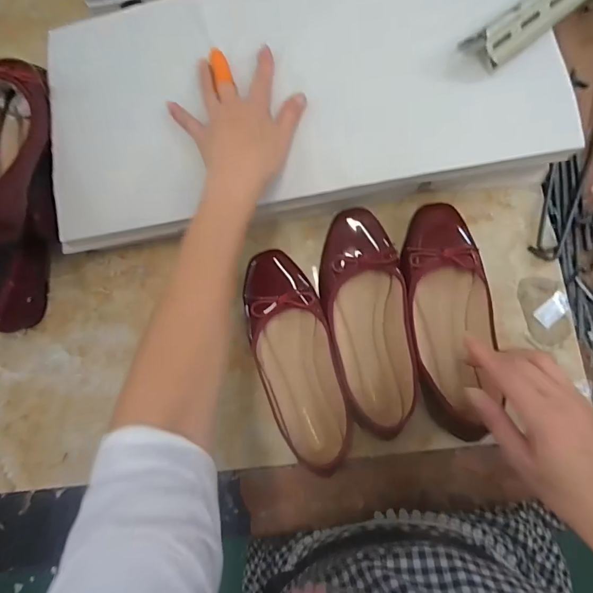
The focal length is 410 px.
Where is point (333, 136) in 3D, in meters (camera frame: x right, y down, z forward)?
(0.040, -0.175, 0.451)

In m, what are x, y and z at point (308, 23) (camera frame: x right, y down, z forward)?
(0.013, -0.293, 0.442)

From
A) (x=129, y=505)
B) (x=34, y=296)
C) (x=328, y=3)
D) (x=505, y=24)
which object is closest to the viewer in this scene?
(x=129, y=505)

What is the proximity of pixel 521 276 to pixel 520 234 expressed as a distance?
0.047m

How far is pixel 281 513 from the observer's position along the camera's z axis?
1.519 feet

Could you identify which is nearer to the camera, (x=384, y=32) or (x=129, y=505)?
(x=129, y=505)

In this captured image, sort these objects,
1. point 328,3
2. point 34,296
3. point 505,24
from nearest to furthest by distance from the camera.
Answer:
1. point 505,24
2. point 328,3
3. point 34,296

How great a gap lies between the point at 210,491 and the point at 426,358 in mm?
259

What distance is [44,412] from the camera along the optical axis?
1.678 ft

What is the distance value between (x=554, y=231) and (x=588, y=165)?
0.321 feet

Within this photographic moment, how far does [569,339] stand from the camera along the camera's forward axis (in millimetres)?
440

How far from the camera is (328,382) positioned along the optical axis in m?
0.455

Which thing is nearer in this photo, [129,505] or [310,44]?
[129,505]

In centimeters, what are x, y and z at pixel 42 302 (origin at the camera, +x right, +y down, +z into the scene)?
(-32.3, 0.7, 52.6)

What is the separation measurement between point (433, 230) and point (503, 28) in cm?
19.6

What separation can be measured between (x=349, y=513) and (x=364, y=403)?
125 mm

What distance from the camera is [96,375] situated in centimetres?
50.6

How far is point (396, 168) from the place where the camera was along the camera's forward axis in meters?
0.448

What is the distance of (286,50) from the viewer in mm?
448

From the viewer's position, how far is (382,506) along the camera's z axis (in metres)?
0.446

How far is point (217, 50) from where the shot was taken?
0.445 m

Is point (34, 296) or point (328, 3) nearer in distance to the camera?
point (328, 3)

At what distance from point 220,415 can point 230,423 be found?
1.5 centimetres
